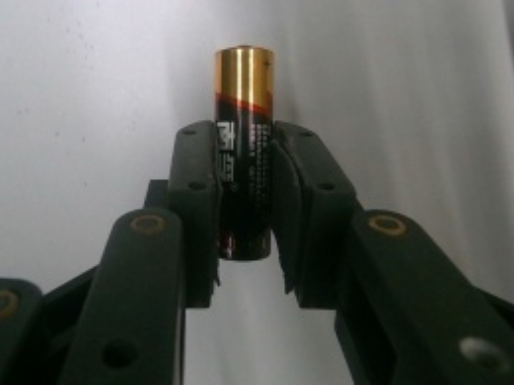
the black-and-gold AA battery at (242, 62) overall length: 1.8 inches
